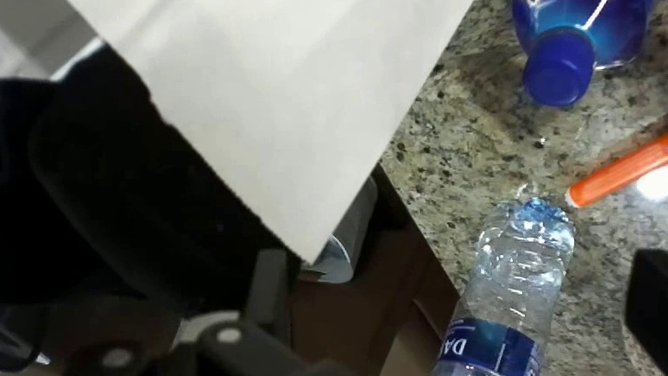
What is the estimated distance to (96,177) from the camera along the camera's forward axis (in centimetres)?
13.9

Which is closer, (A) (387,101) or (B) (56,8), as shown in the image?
(A) (387,101)

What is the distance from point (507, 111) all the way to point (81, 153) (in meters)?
0.32

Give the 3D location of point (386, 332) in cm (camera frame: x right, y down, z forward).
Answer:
(16.6, 46.0, 199.5)

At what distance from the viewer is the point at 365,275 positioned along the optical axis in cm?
214.3

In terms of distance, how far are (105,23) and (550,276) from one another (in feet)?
1.17

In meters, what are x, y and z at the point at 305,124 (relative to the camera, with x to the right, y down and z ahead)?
(-0.008, -0.018, 0.182)

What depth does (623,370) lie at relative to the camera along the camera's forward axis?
1.885 feet

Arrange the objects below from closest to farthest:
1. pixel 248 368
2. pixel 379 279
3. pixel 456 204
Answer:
pixel 248 368
pixel 456 204
pixel 379 279

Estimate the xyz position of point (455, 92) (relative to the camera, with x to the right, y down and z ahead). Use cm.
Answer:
(7.9, -6.2, 41.3)

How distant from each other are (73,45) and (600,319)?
18.34 inches

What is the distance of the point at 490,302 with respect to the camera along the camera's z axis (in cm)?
40.7

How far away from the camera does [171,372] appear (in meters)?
0.11

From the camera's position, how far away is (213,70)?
0.16 meters

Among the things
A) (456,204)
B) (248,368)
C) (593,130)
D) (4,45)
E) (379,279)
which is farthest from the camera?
(379,279)

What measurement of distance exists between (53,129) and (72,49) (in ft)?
0.37

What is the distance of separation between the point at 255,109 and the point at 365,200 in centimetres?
197.3

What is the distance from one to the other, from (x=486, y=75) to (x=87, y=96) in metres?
0.30

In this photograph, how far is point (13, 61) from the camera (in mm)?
213

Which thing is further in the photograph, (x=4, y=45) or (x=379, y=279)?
(x=379, y=279)

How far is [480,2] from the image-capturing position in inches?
15.15

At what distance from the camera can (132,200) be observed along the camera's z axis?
0.481ft

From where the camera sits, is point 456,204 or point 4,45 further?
point 456,204
